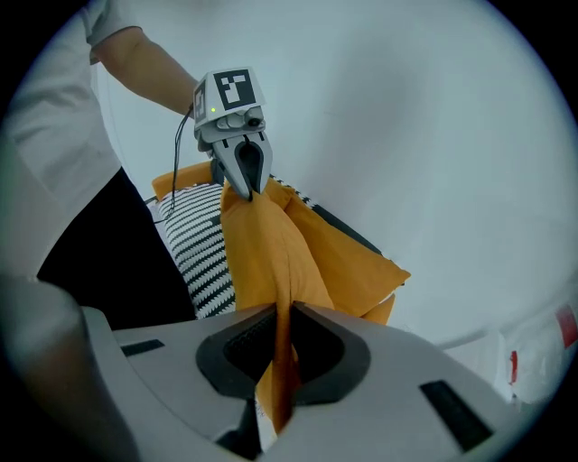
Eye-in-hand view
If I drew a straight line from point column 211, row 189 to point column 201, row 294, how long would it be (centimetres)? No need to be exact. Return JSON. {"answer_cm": 92}
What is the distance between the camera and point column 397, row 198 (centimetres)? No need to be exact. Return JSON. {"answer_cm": 40}
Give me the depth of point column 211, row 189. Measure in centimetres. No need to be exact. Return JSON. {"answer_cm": 109}
